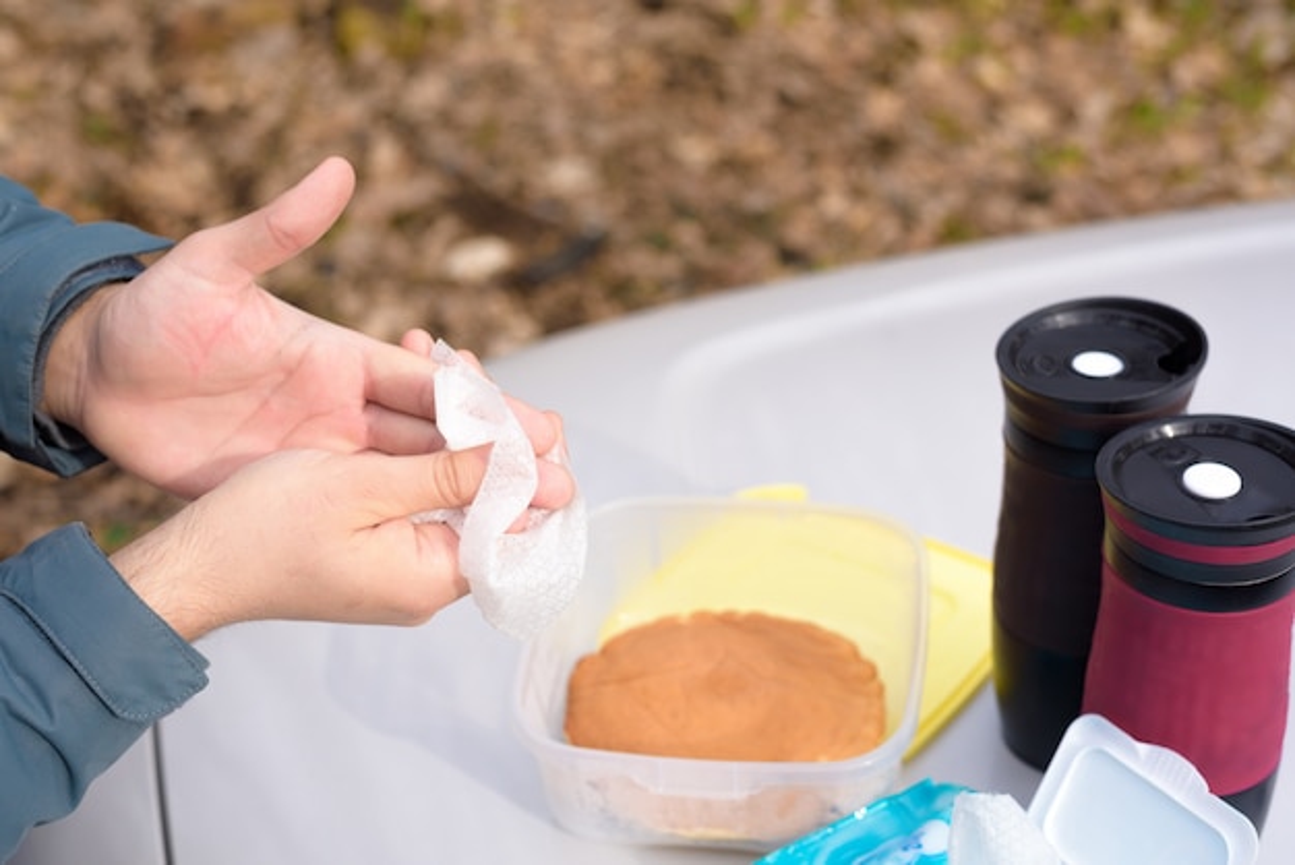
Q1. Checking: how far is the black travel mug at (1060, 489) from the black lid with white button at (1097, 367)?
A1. roughly 47 mm

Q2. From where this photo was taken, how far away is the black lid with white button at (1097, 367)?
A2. roughly 787 mm

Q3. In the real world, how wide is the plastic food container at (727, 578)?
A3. roughly 167 mm

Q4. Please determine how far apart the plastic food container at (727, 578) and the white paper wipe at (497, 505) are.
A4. roughly 171 mm

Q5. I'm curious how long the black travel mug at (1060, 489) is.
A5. roughly 172 mm

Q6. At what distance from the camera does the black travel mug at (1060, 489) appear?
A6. roughly 787 mm

